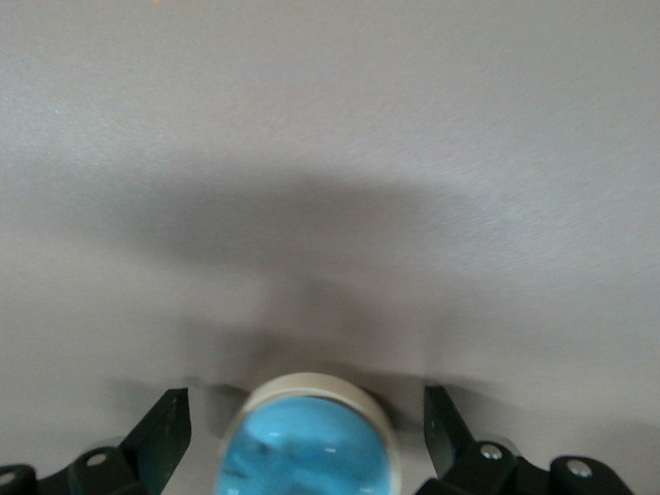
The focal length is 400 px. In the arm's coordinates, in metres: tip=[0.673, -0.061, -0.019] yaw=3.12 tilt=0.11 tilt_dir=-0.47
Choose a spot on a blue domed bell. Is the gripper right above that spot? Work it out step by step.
Blue domed bell: pixel (309, 452)
Going straight down, the gripper lands at: (306, 394)
Offset right in the picture ≈ 0.008 m
Offset up in the picture ≈ 0.000 m
Picture right, in the arm's axes = (cos(yaw), sin(yaw)) = (cos(3.12), sin(3.12)) = (-1.000, 0.022)
Picture up, in the arm's axes = (-sin(yaw), cos(yaw)) = (-0.022, -1.000)
Move = offset right × picture right + offset up × picture up = 0.008 × (-1.000, 0.022) + 0.000 × (-0.022, -1.000) = (-0.008, 0.000) m
Target = tip + move = (0.673, -0.061) + (-0.008, 0.000) = (0.665, -0.061) m
Distance to move = √((-0.008)² + 0.000²) = 0.008 m
Lined up (within 0.02 m)? 0.008 < 0.02, so yes
